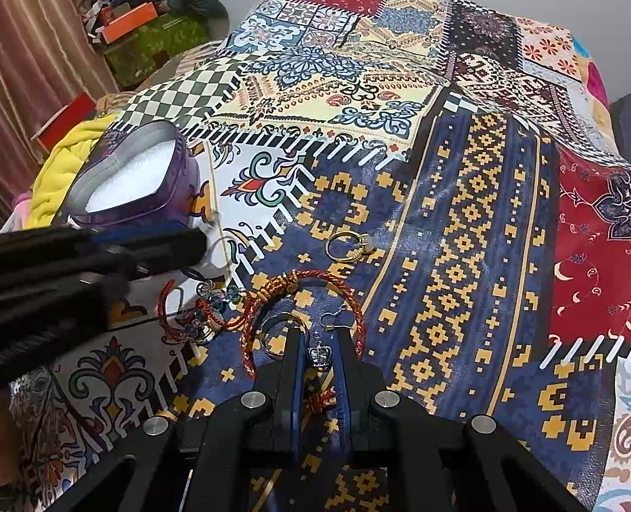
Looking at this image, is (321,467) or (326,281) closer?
(321,467)

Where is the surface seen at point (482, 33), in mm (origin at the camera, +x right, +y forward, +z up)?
(309, 405, 413)

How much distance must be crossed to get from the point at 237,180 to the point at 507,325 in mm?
182

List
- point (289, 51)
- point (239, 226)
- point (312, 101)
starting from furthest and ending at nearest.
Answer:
point (289, 51), point (312, 101), point (239, 226)

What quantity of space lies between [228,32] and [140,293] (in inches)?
71.65

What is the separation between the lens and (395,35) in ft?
1.430

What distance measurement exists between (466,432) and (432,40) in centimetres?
57.5

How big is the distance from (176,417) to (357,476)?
0.082 meters

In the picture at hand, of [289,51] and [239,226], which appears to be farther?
[289,51]

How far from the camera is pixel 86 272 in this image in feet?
0.267

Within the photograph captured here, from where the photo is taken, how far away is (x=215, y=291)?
0.510 ft

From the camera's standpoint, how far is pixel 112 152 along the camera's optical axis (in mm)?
197

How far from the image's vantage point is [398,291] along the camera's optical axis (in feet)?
0.476

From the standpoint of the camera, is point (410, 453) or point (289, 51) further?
point (289, 51)

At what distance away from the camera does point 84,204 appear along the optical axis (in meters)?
0.184

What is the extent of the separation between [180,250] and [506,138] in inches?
7.53

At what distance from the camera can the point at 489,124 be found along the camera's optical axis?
167mm

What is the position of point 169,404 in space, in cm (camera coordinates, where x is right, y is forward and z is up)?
(-6.7, 12.1, -6.8)

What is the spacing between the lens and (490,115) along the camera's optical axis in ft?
0.555

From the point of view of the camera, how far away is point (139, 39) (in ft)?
3.474

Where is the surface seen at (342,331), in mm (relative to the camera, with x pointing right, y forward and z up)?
(10, 118, -29)

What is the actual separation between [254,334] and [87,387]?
0.305ft

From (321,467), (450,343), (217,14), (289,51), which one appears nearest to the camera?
(321,467)
